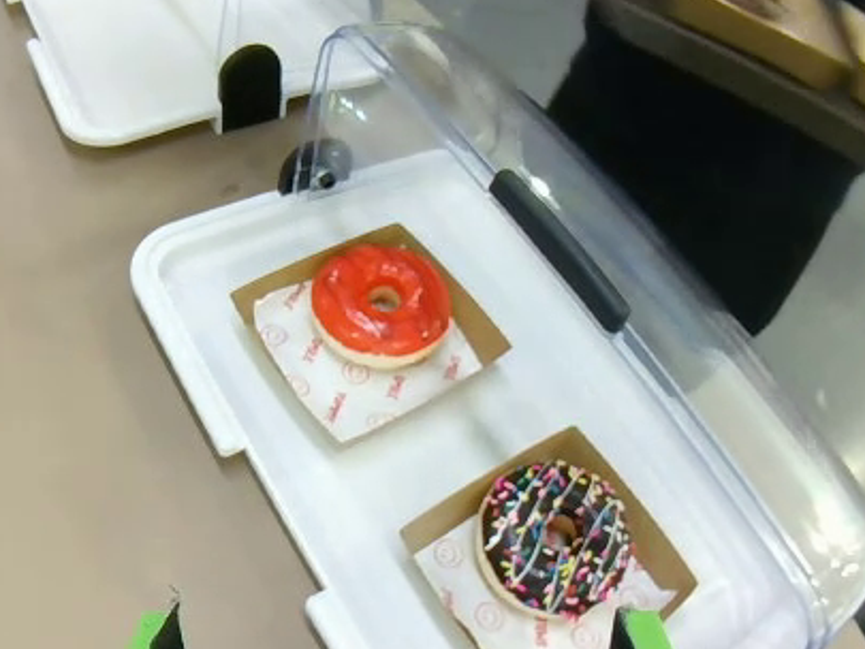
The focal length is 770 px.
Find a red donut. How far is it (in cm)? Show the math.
Position in the image: (383, 302)
Edge pixels: (312, 306), (449, 306)
Apparent size = 449 - 312 = 137 px
Actual size ~ 9.0 cm
Depth = focal length * actual size / apparent size = 770 * 9.0 / 137 = 50.6 cm
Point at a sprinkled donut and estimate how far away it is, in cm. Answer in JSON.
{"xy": [554, 551], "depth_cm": 42.7}
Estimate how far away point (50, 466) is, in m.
0.445
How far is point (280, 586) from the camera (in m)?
0.434
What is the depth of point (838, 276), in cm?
212.2
